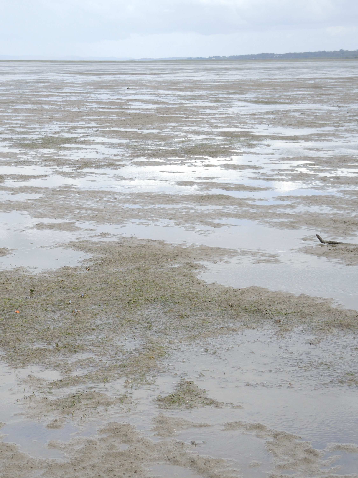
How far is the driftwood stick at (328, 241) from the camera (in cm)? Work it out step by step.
Edge pixels: (315, 234), (341, 243)
True size: about 24.0 cm
Size in the image = sqrt((341 - 315)^2 + (243 - 234)^2) = 28 px
Focal length: about 1060 px
Depth = focal length * true size / size in the image = 1060 * 24.0 / 28 = 908.6 cm
